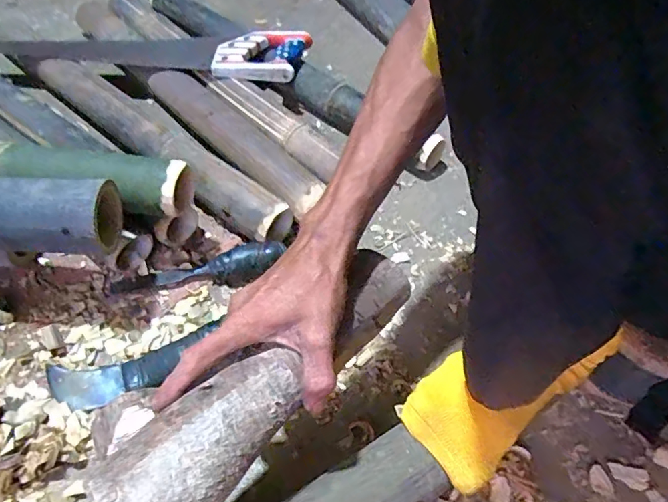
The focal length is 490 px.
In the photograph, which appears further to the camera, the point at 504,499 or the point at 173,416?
the point at 504,499

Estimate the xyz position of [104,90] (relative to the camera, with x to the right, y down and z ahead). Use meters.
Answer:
(-0.339, -0.236, 0.691)

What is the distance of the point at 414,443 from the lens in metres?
0.389

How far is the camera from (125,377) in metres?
0.458

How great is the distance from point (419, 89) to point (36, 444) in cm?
43.0

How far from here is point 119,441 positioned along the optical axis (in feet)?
1.211

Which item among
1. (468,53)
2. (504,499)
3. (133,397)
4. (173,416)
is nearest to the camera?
(468,53)

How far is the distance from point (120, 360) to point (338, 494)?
0.832 ft

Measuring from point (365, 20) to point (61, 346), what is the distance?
749 millimetres

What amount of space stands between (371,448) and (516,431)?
11.3 centimetres

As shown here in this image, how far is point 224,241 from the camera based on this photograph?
0.589 meters

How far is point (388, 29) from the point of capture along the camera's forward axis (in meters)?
0.882

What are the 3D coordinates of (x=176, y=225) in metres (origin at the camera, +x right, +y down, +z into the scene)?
(-0.185, -0.030, 0.555)

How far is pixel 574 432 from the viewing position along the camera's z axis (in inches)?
19.83

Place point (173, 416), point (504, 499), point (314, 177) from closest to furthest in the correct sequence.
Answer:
point (173, 416), point (504, 499), point (314, 177)

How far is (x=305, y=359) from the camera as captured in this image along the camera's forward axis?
320mm

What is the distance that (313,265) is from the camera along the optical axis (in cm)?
32.7

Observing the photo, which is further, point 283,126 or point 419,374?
point 283,126

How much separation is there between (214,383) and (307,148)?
400 mm

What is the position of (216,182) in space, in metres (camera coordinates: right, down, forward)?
(-0.143, -0.083, 0.580)

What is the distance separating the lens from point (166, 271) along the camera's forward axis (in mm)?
548

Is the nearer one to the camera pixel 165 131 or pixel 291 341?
pixel 291 341

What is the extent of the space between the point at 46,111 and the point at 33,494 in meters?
0.489
